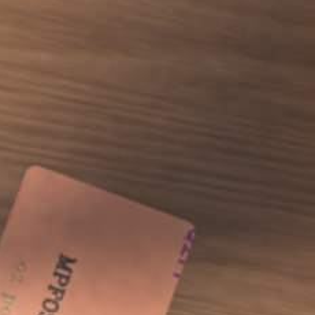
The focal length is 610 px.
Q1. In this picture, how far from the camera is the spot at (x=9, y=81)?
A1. Approximately 18.1 centimeters.

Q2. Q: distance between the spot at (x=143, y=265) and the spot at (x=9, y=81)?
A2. Approximately 6.8 centimeters.

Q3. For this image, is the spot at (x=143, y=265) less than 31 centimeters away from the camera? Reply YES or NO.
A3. YES.

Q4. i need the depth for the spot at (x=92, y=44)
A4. Approximately 18.6 centimeters.

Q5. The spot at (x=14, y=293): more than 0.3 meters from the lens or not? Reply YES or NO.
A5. NO.

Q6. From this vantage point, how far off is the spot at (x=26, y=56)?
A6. Approximately 18.2 centimeters.

